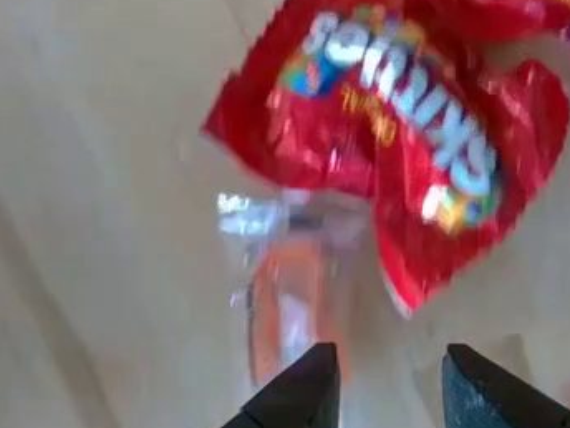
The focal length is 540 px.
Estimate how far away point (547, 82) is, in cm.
11.8
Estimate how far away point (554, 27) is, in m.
0.117
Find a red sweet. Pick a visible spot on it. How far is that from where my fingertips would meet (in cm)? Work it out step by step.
Where the fingertips would meet: at (395, 372), depth ≈ 11.0 cm
Red sweet: at (363, 110), depth ≈ 12.0 cm
Ahead = object depth − fingertip depth = 12.0 − 11.0 = 1.0 cm
Right of the fingertips ≈ -0.6 cm
Down from the fingertips ≈ -5.6 cm
Total distance = √(ahead² + right² + down²) = √(1.0² + (-0.6)² + (-5.6)²) = 5.7 cm
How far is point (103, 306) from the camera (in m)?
0.150
